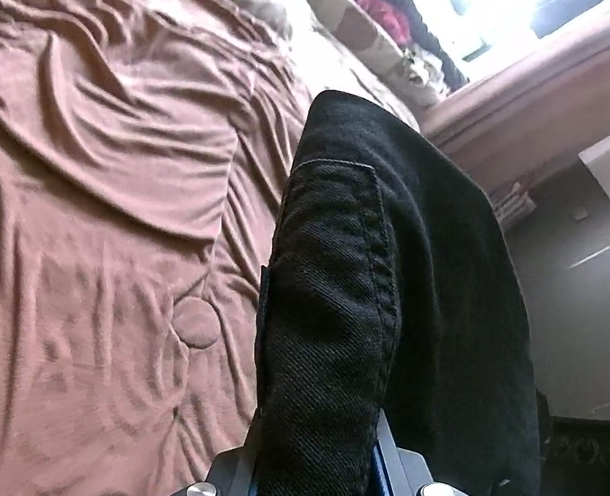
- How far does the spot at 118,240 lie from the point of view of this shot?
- 31.9 cm from the camera.
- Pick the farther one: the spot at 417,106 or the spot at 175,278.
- The spot at 417,106 lies farther out.
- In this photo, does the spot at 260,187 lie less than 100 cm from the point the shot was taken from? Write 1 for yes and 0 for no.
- 1
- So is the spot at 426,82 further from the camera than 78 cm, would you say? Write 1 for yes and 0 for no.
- 1
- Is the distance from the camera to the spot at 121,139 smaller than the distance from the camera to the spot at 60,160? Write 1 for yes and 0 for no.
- 0
